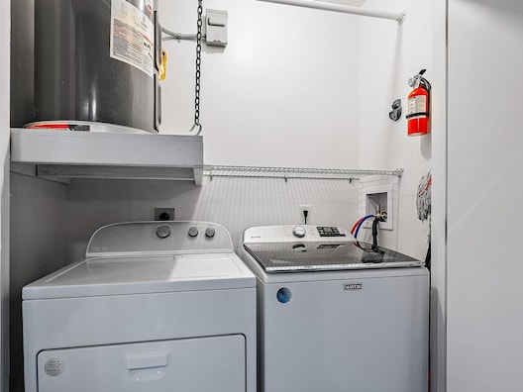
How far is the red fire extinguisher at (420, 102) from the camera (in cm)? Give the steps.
Edges: (420, 70), (418, 135)
Actual size: about 31.7 cm
Apparent size = sqrt((420 - 418)^2 + (135 - 70)^2) = 65 px
Focal length: about 300 px
Distance from the camera = focal length * actual size / apparent size = 300 * 31.7 / 65 = 146.3 cm
